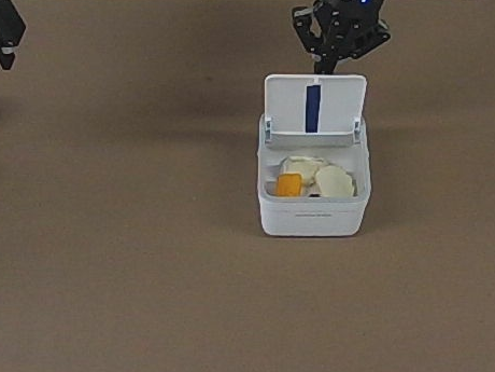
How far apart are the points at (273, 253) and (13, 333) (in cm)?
35.8
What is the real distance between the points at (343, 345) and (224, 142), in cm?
36.2
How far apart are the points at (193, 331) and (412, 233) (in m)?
0.339
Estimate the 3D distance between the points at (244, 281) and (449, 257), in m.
0.292
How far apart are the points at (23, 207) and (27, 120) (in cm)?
16.2
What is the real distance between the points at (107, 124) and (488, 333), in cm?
65.3
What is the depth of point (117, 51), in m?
1.159
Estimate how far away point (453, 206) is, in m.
0.992
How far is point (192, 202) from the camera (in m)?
0.987
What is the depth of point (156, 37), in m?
1.176
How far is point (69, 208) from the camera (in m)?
0.971
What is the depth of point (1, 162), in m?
1.016
